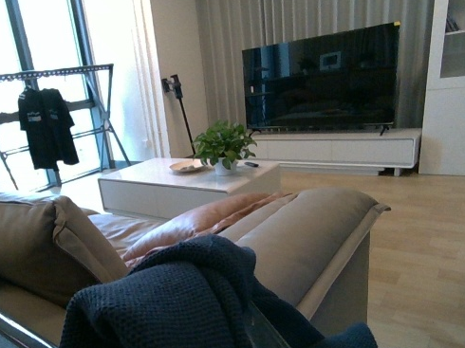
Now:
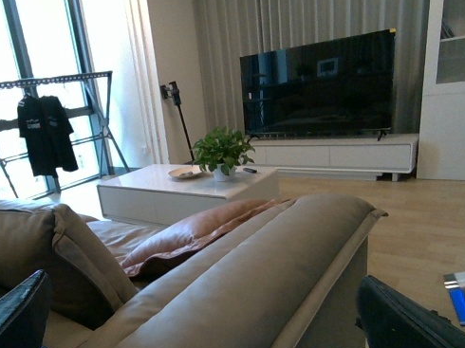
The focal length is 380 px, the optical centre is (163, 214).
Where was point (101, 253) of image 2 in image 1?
[101, 246]
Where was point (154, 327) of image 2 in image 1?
hidden
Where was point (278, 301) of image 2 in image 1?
[280, 294]
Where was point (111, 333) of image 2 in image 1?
hidden
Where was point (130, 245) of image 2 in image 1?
[131, 238]
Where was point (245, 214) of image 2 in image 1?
[246, 208]
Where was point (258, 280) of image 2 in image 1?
[260, 273]
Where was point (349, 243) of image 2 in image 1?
[352, 237]
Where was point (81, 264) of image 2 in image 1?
[81, 256]
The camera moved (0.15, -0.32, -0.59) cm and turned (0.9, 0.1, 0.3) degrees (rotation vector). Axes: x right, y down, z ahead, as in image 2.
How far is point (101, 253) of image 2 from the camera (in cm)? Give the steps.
Match in image 1: (101, 246)
Lens distortion: small
Without the rotation = (101, 246) rotated by (-0.9, -0.1, -0.3) degrees = (100, 252)
Disparity in x = 100 - 101 = -1 px, too small to triangulate
Depth by eye ≈ 74.5 cm
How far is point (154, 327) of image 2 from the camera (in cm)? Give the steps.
Match in image 1: hidden, so can't triangulate
Depth by eye ≈ 57.1 cm
